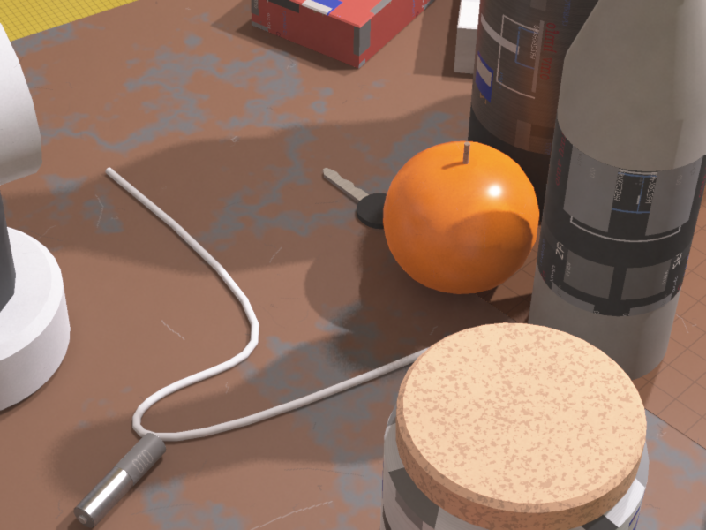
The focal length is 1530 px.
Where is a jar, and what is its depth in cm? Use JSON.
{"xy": [514, 436], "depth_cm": 47.9}
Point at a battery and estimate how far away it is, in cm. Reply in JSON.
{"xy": [119, 480], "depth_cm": 58.1}
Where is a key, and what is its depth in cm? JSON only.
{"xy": [365, 201], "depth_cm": 71.0}
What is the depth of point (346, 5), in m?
0.784
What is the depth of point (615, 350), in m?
0.620
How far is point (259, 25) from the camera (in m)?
0.812
